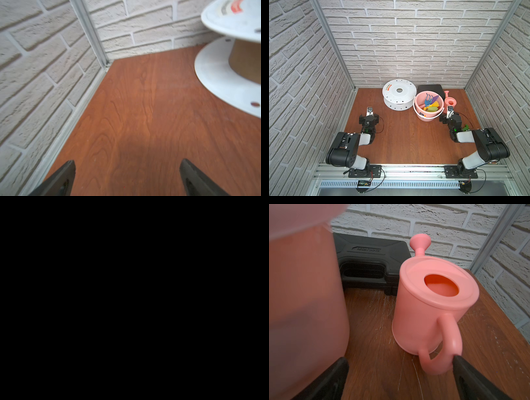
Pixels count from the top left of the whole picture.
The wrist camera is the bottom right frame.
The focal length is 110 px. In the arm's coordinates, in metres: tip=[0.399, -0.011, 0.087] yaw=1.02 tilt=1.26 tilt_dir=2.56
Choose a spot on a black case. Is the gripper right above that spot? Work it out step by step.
Black case: at (367, 259)
Where the gripper would land: (395, 383)
Offset right in the picture ≈ -0.073 m
Offset up in the picture ≈ 0.198 m
Picture right, in the arm's axes = (cos(yaw), sin(yaw)) = (cos(1.02), sin(1.02)) = (0.523, 0.852)
Picture up, in the arm's axes = (-sin(yaw), cos(yaw)) = (-0.852, 0.523)
Move = offset right × picture right + offset up × picture up = -0.073 × (0.523, 0.852) + 0.198 × (-0.852, 0.523) = (-0.207, 0.041) m
New position = tip + move = (0.399, -0.011) + (-0.207, 0.041) = (0.192, 0.030) m
Distance to move = √((-0.207)² + 0.041²) = 0.211 m
Lined up (within 0.02 m)? 0.211 ≥ 0.02, so no
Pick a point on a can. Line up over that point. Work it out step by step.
Can: at (420, 312)
Where the gripper would land: (395, 383)
Offset right in the picture ≈ 0.018 m
Offset up in the picture ≈ 0.040 m
Picture right, in the arm's axes = (cos(yaw), sin(yaw)) = (cos(1.02), sin(1.02)) = (0.523, 0.852)
Picture up, in the arm's axes = (-sin(yaw), cos(yaw)) = (-0.852, 0.523)
Move = offset right × picture right + offset up × picture up = 0.018 × (0.523, 0.852) + 0.040 × (-0.852, 0.523) = (-0.025, 0.036) m
New position = tip + move = (0.399, -0.011) + (-0.025, 0.036) = (0.374, 0.025) m
Distance to move = √((-0.025)² + 0.036²) = 0.044 m
Lined up to begin with (within 0.02 m)? 0.044 ≥ 0.02, so no
